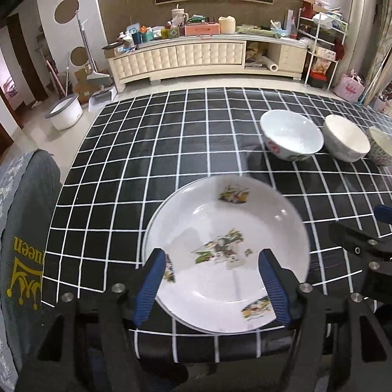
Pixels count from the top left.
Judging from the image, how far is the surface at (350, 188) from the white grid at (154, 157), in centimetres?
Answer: 36.6 centimetres
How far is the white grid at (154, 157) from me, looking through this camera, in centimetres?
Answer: 31.8 centimetres
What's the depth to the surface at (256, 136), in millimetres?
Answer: 326 millimetres
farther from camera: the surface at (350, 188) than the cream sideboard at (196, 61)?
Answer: no
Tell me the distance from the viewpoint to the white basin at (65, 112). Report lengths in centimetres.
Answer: 107.0 centimetres
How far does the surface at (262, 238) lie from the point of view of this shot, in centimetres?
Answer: 20.2 centimetres
